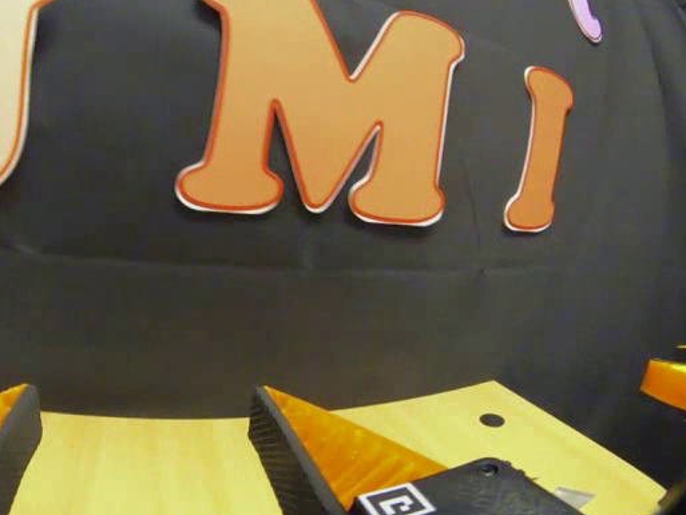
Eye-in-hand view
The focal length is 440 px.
Prompt: What's the 3D distance point <115, 321> to point <71, 486>? Tell me briefly.
Response: Close to 27.0cm.

Prompt: Between point <178, 54> and point <115, 321>, how much farther out is the latter? Answer in a sentence.
Response: My estimate is 7.6cm.

Prompt: Depth of point <321, 352> from the viewer? Answer in a sentence.
Response: It's about 61.5cm away.

Prompt: So is point <464, 179> further from the camera than 100cm, would you say? Answer yes or no.
Response: no

Prompt: does the camera sit more than 100cm from point <417, 28>
Answer yes or no.
Response: no

Prompt: What distance separates point <71, 486> from the camera? Answer in a sentence.
Response: Point <71, 486> sits about 40.2cm away.

